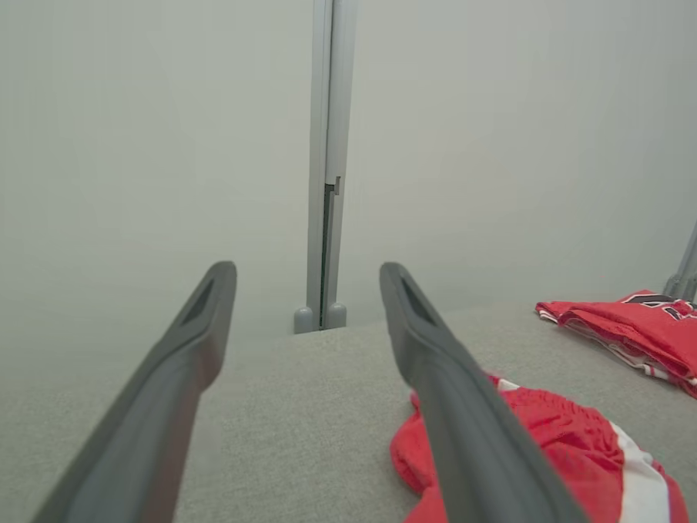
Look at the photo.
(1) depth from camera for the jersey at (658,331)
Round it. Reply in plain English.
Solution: The depth is 17 inches.
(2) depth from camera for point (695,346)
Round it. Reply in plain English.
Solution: The depth is 17 inches.
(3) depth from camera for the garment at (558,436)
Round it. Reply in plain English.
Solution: The depth is 9 inches.
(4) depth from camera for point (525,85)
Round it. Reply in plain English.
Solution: The depth is 29 inches.
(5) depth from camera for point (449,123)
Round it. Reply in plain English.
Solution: The depth is 28 inches.
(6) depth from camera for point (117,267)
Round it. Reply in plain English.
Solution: The depth is 23 inches.
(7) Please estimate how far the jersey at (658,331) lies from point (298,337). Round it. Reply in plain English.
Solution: It comes to 16 inches.
